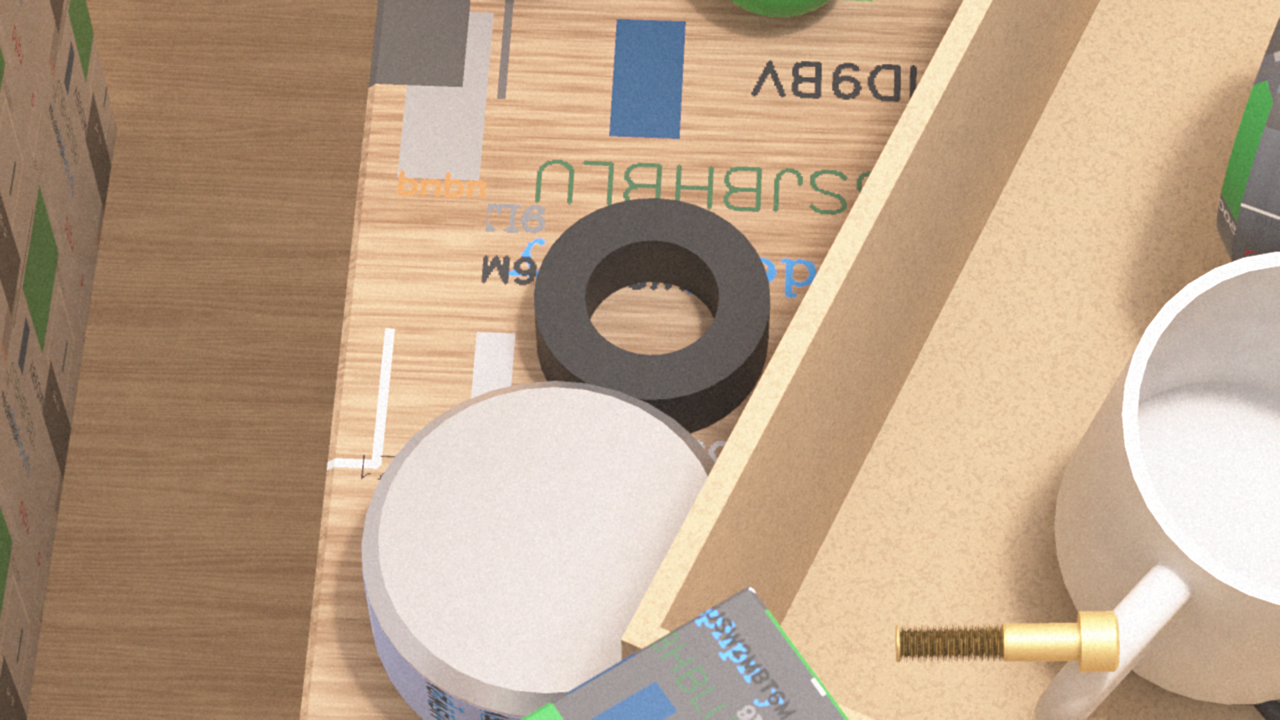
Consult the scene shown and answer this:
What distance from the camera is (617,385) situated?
810 millimetres

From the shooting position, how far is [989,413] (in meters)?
0.823

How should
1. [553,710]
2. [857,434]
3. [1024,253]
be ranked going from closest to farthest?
[553,710], [857,434], [1024,253]

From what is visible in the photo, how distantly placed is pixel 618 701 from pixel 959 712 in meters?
0.248

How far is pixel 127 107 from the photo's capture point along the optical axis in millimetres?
1930

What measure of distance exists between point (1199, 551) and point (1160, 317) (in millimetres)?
52

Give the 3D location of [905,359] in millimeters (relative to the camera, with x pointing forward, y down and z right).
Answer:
(816, 0, 63)

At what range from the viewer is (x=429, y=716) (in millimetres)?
776

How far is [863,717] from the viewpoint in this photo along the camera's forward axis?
65.5 centimetres

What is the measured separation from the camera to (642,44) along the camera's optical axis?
88.3cm

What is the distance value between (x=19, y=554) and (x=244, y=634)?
0.127 m

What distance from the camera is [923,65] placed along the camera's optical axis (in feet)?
2.884

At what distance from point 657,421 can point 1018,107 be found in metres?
0.122

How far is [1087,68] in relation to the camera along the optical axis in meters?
0.875

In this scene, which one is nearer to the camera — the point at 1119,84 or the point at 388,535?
the point at 388,535

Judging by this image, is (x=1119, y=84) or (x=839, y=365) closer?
(x=839, y=365)

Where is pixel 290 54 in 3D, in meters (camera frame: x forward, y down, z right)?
(1.948, -0.172, -0.197)
